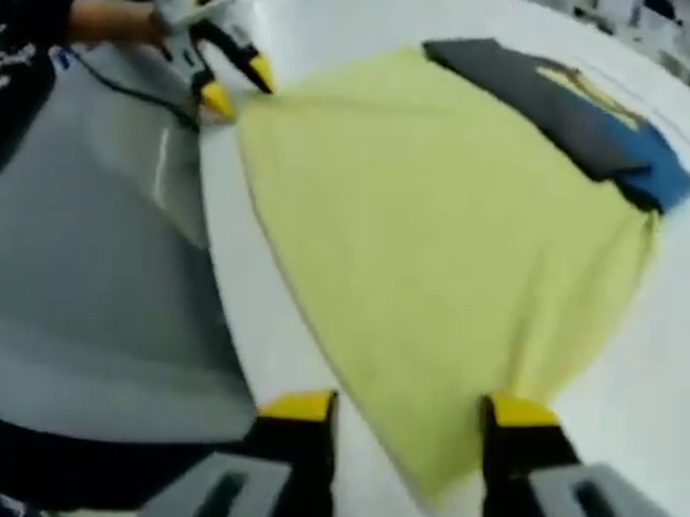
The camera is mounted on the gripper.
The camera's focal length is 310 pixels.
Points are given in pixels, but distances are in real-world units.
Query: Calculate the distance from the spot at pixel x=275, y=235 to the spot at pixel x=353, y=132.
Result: Roughly 10.5 cm.
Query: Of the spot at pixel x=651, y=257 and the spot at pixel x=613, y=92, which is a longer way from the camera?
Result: The spot at pixel x=613, y=92.
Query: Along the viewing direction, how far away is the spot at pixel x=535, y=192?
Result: Roughly 16.6 cm.
